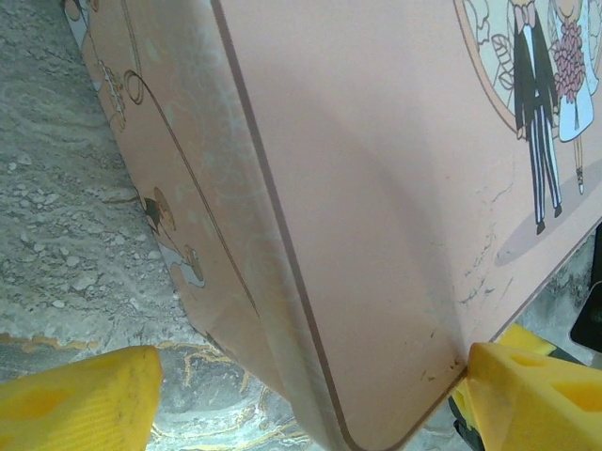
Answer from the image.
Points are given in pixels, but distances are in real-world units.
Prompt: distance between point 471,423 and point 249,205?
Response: ~0.183 metres.

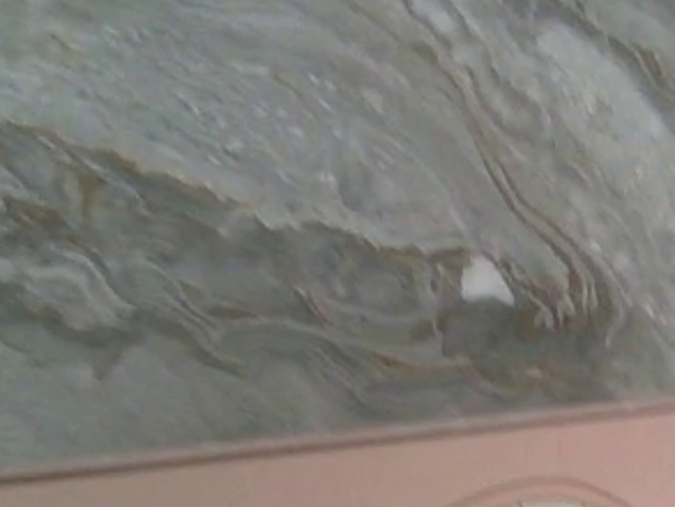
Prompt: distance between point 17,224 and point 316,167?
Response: ~0.095 metres.

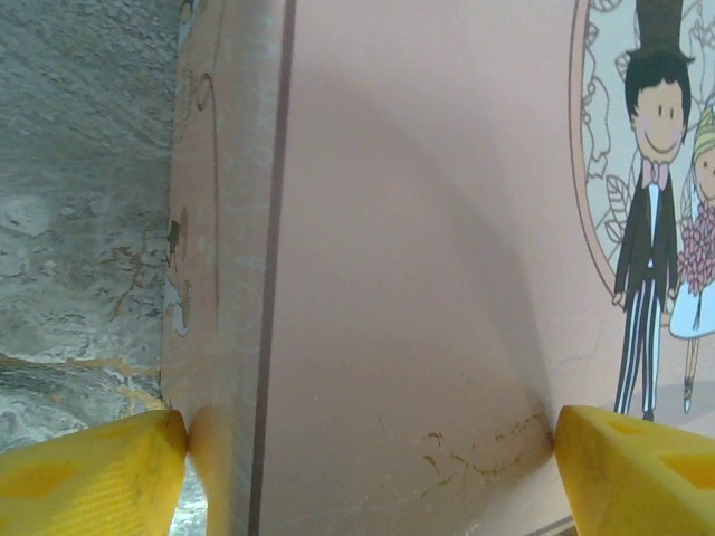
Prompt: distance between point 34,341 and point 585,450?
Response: ~0.132 metres.

